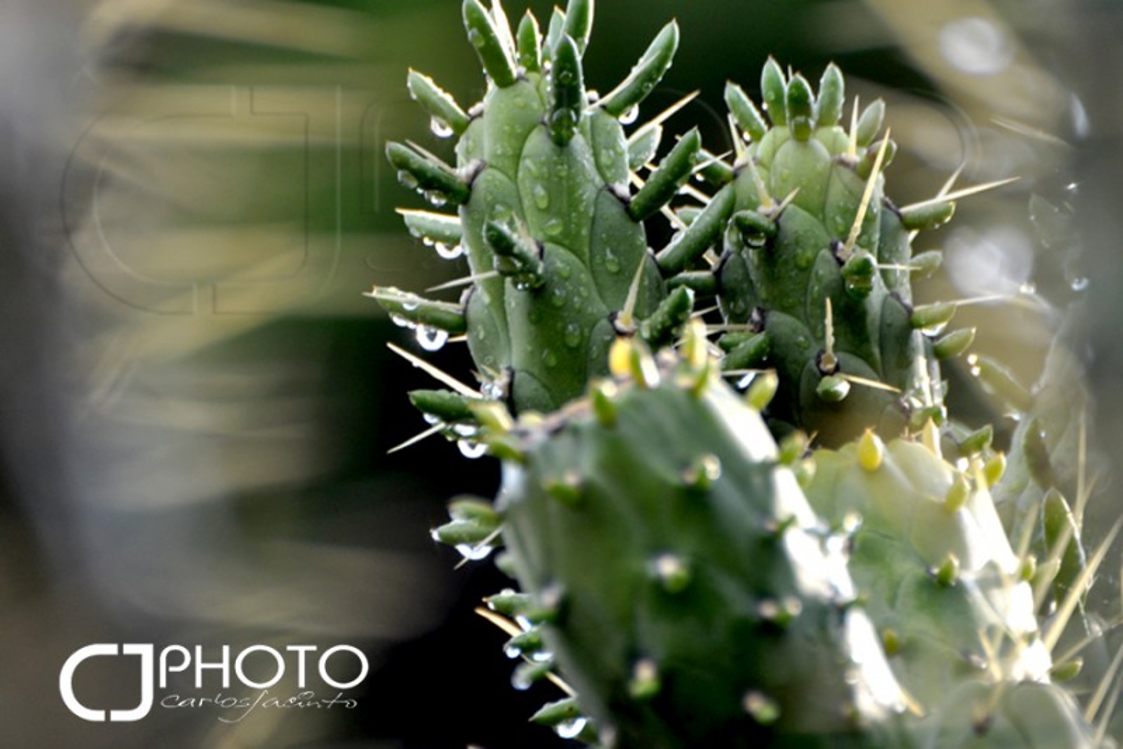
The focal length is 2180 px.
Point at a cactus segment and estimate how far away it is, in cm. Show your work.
Position in the image: (828, 263)
Edges: (772, 61), (885, 432)
Size in the image = √((885 - 772)² + (432 - 61)²) = 388 px
Real size ≈ 5.9 cm
Distance from the camera = focal length × real size / size in the image = 2180 × 5.9 / 388 = 33.1 cm
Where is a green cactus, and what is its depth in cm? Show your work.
Position in the image: (687, 571)
Edges: (563, 411), (821, 745)
Size in the image = √((821 - 563)² + (745 - 411)²) = 422 px
Real size ≈ 5.4 cm
Distance from the camera = focal length × real size / size in the image = 2180 × 5.4 / 422 = 27.9 cm
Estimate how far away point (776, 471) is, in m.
0.283
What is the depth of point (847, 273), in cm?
32.6
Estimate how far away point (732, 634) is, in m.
0.279
